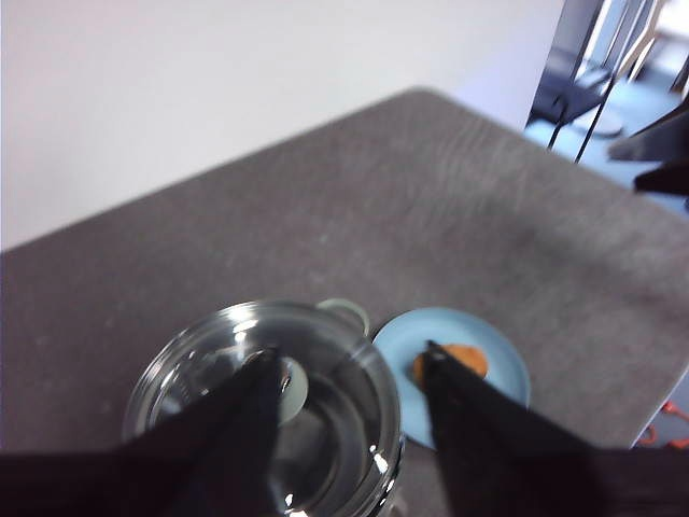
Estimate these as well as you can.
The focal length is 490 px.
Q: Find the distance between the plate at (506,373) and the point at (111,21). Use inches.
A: around 27.9 inches
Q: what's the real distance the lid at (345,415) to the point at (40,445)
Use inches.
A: around 13.4 inches
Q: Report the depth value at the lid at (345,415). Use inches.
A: around 19.9 inches
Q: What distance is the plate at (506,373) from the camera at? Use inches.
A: around 24.7 inches
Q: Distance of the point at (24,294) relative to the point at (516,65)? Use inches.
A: around 57.0 inches
